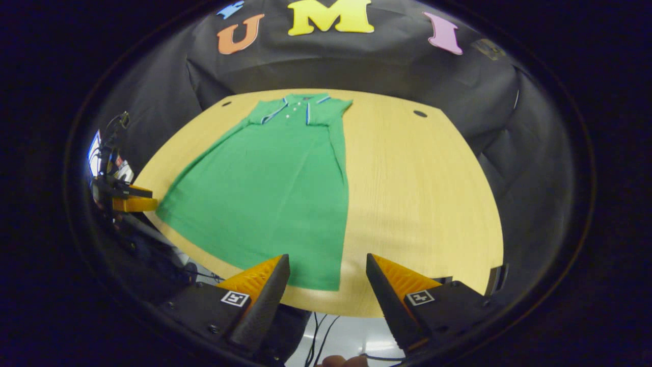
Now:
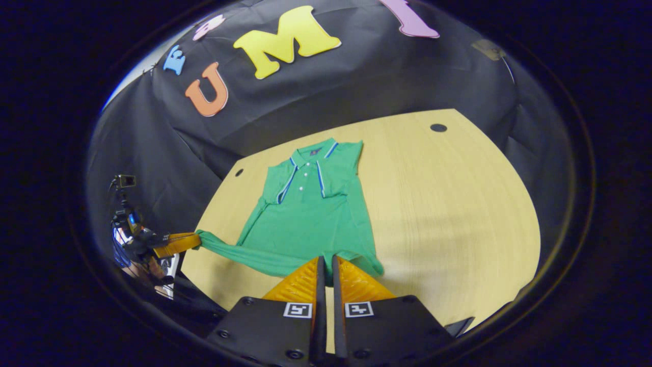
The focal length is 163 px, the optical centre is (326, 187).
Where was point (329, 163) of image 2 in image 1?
[318, 107]
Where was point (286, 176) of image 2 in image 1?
[275, 107]
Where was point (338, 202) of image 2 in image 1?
[319, 130]
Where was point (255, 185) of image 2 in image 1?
[241, 112]
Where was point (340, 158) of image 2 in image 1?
[329, 106]
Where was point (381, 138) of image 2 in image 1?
[369, 104]
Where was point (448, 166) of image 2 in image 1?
[420, 134]
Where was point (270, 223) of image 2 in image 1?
[247, 137]
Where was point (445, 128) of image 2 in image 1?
[428, 117]
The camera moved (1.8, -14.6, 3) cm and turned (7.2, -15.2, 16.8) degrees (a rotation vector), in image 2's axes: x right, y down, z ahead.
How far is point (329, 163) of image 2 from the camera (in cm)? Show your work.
Same point in image 1: (318, 107)
Lens distortion: too large to triangulate
Depth ≈ 45.3 cm
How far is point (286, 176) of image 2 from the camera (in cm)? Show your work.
Same point in image 1: (275, 107)
Lens distortion: too large to triangulate
Depth ≈ 49.9 cm
